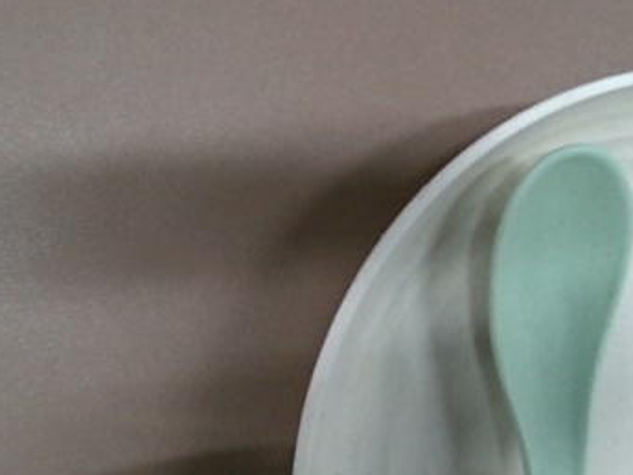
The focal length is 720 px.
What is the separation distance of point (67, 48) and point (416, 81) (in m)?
0.08

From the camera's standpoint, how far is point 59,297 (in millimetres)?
168

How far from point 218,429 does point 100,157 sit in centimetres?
7.0

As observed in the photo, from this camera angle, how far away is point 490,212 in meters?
0.17

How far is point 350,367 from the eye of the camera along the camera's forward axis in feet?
0.53

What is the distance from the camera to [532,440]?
0.545 ft

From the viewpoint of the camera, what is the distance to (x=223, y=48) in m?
0.17

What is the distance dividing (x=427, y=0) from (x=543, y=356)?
0.09 metres

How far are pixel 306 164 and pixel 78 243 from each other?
5.6 cm

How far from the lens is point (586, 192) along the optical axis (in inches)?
6.38

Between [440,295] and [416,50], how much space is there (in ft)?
0.20

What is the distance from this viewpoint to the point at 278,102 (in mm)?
175

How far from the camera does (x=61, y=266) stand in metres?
0.17

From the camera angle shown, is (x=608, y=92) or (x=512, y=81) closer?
(x=608, y=92)

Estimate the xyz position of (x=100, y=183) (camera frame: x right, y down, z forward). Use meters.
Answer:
(-0.049, -0.012, 0.169)

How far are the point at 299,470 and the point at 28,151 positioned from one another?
0.306ft

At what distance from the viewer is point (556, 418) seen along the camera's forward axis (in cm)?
16.7

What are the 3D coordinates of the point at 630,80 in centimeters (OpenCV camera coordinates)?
(7.3, -3.6, 16.1)

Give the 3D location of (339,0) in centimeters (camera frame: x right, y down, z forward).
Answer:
(0.6, -5.7, 17.7)
